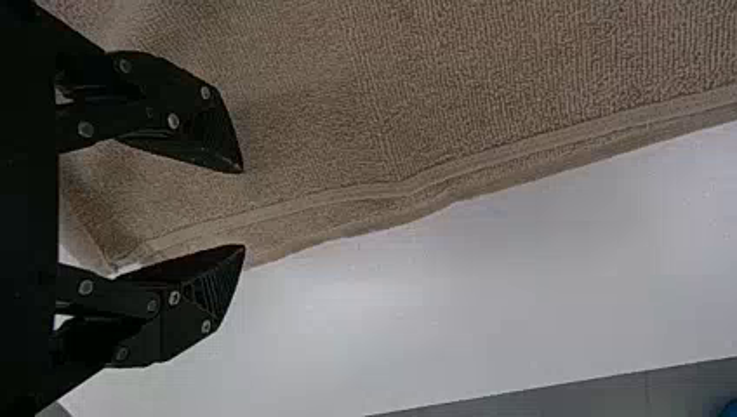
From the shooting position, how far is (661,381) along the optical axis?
134.4 cm

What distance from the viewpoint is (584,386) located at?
1.384 meters

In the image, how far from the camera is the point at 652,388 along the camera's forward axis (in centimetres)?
136.3
